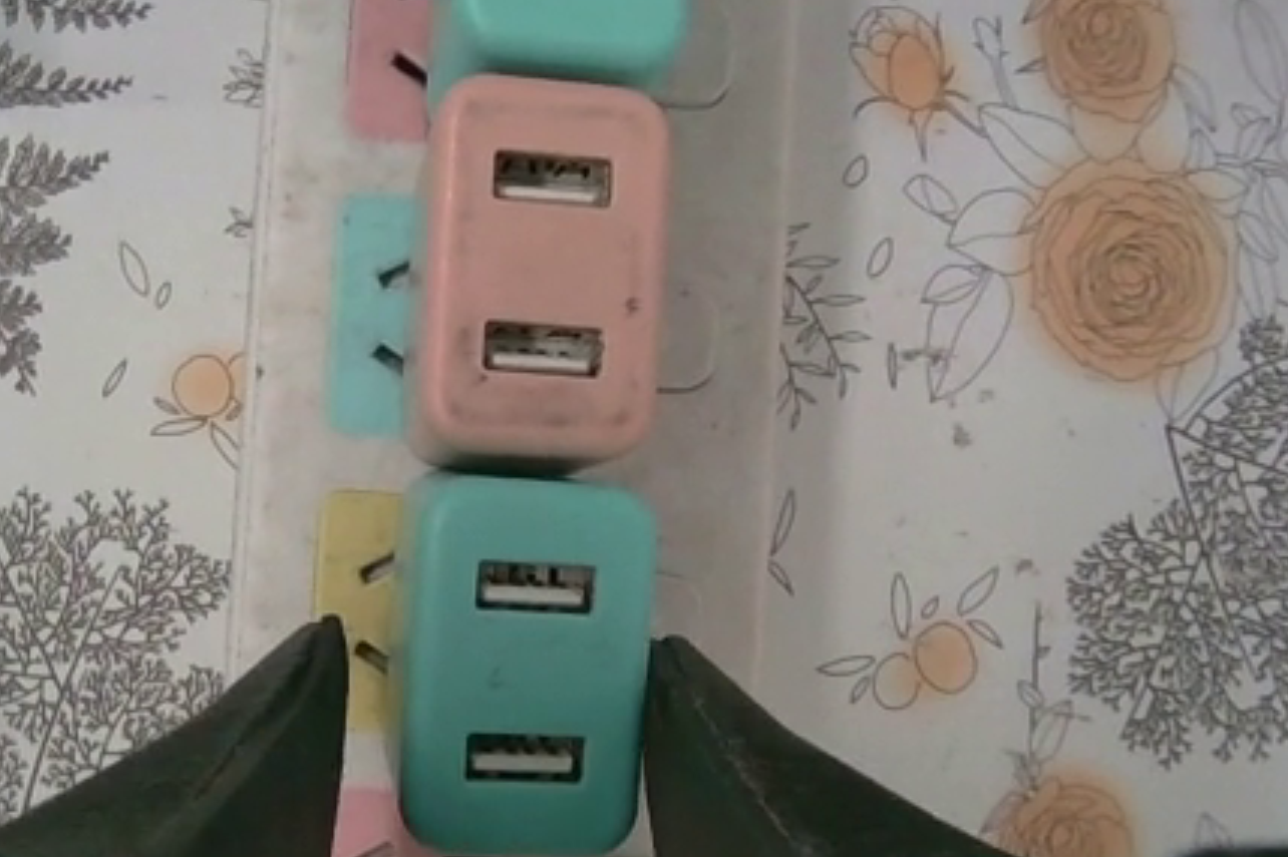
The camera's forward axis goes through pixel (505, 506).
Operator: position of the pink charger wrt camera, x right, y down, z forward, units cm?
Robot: (0.4, -3.3, 12.4)
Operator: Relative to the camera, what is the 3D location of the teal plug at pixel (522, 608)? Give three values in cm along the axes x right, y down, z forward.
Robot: (0.2, 1.1, 12.7)
